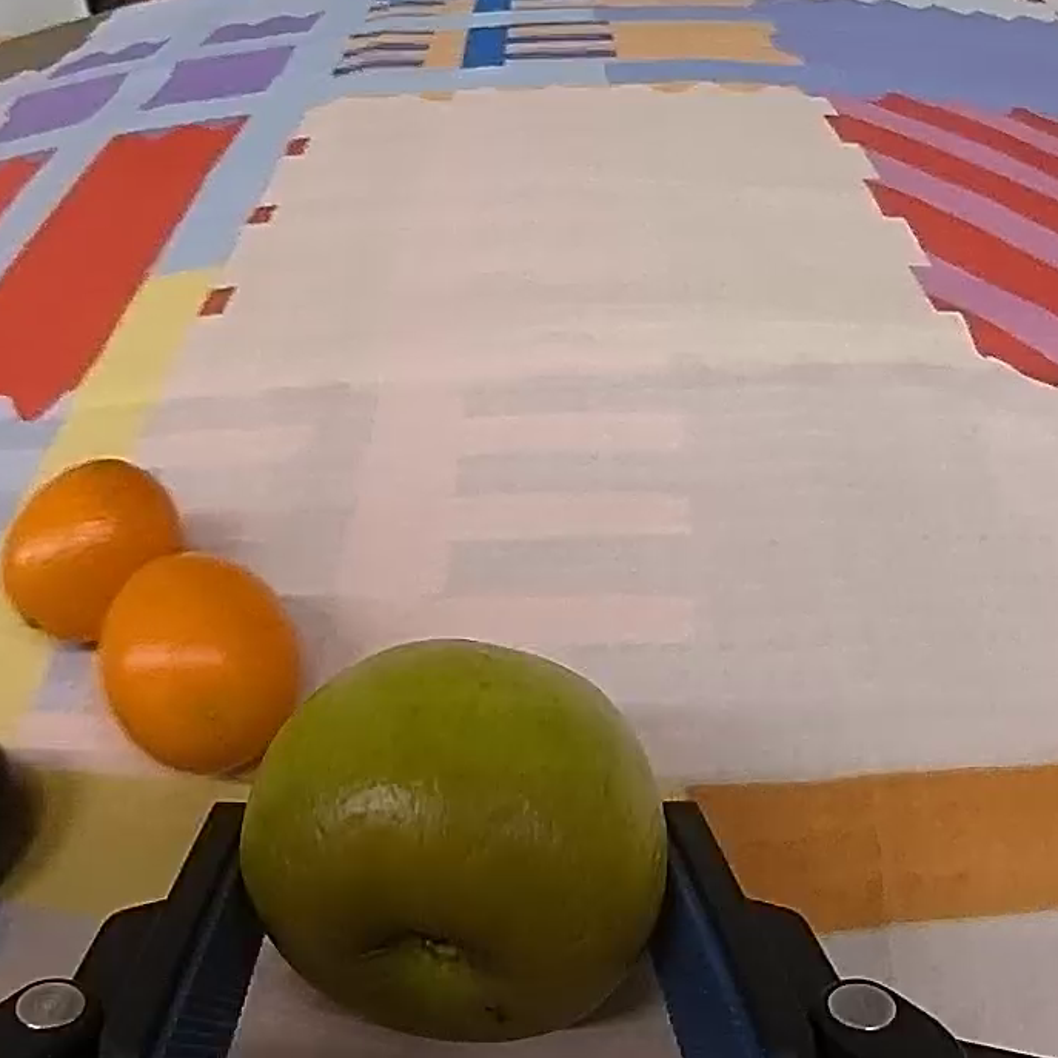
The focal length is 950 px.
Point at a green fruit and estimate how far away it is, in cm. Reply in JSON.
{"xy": [456, 835], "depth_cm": 8.8}
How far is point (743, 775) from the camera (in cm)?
13.8
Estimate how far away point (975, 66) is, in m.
0.324
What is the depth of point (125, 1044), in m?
0.070
